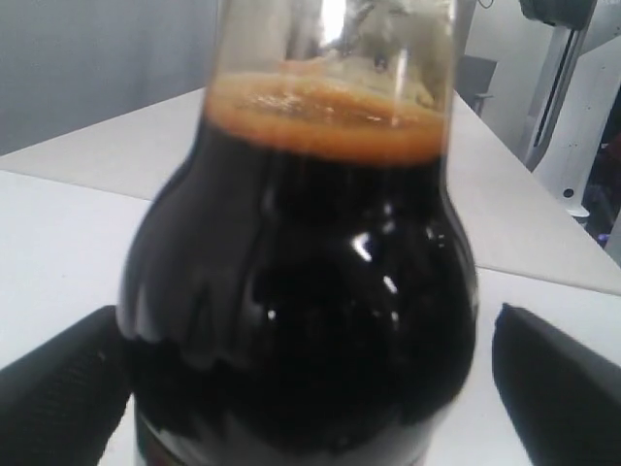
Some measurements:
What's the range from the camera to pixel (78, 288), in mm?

334 mm

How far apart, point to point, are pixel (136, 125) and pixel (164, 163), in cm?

19.0 cm

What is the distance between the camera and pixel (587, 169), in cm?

199.6 cm

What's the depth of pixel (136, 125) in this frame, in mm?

746 mm

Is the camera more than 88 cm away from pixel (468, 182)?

no

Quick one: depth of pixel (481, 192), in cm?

66.2 cm

